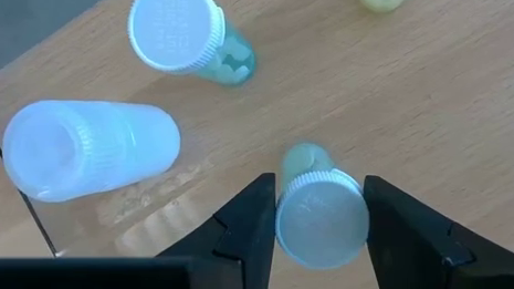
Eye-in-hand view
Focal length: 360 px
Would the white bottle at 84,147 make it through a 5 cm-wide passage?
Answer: yes
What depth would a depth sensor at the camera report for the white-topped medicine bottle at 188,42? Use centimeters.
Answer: 10.1 cm or so.
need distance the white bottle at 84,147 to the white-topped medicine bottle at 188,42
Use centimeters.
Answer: approx 4.6 cm
